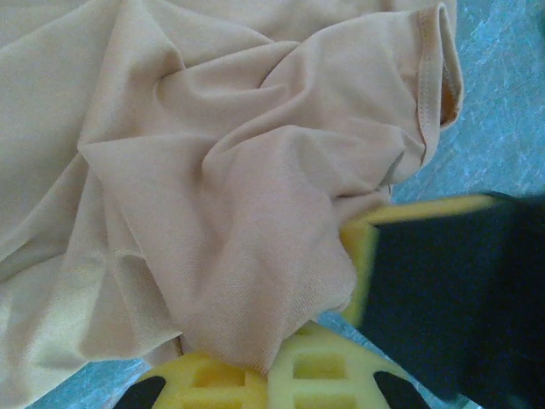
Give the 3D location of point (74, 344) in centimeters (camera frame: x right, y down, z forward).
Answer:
(-7.8, 5.5, 13.3)

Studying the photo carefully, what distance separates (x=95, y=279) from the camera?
0.130 m

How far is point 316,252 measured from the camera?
77mm

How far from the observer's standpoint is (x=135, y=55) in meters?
0.131

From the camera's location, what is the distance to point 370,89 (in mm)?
186

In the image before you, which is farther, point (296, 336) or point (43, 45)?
point (43, 45)

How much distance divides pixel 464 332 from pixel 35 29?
0.182 m

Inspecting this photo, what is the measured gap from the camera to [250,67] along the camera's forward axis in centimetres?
16.5

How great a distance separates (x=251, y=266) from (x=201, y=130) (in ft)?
0.302

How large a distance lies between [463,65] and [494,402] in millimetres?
249

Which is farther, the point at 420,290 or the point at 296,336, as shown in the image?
the point at 420,290

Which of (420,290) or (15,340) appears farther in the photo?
(15,340)

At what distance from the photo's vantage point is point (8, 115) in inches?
4.92

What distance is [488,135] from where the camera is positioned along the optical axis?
0.285 m

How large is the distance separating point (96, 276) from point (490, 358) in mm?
131

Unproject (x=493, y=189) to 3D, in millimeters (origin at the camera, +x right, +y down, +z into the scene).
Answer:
(188, -13, 294)

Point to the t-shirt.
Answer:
[208, 188]

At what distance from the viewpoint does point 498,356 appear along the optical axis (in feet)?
0.294
